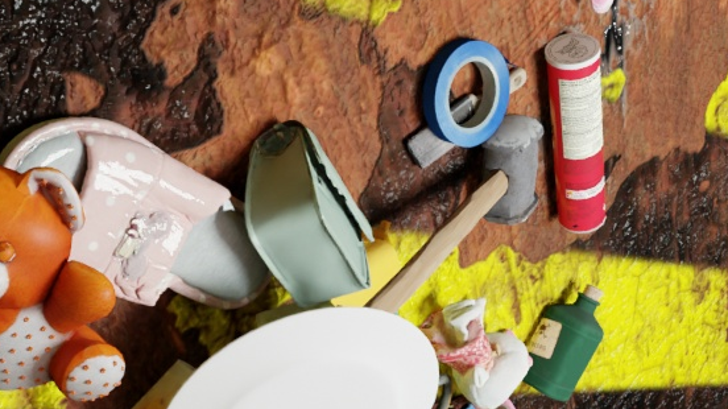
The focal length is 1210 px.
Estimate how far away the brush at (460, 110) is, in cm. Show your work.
Edge pixels: (412, 157), (524, 68)
True size parallel to the image plane ≈ 13.1 cm
Apparent size = √((524 - 412)² + (157 - 68)²) = 143 px
Distance = focal length · true size / apparent size = 1210 · 13.1 / 143 = 110.8 cm
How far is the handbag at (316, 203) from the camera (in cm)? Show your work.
Edge pixels: (264, 131), (362, 290)
True size parallel to the image plane ≈ 14.8 cm
Apparent size = √((362 - 264)² + (290 - 131)²) = 187 px
Distance = focal length · true size / apparent size = 1210 · 14.8 / 187 = 95.8 cm
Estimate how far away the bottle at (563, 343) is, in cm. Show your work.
Edge pixels: (594, 285), (538, 391)
True size parallel to the image plane ≈ 13.5 cm
Apparent size = √((594 - 538)² + (391 - 285)²) = 120 px
Distance = focal length · true size / apparent size = 1210 · 13.5 / 120 = 136.1 cm
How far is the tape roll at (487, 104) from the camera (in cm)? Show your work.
Edge pixels: (464, 38), (464, 147)
True size parallel to the image plane ≈ 9.6 cm
Apparent size = 147 - 38 = 109 px
Distance = focal length · true size / apparent size = 1210 · 9.6 / 109 = 106.6 cm
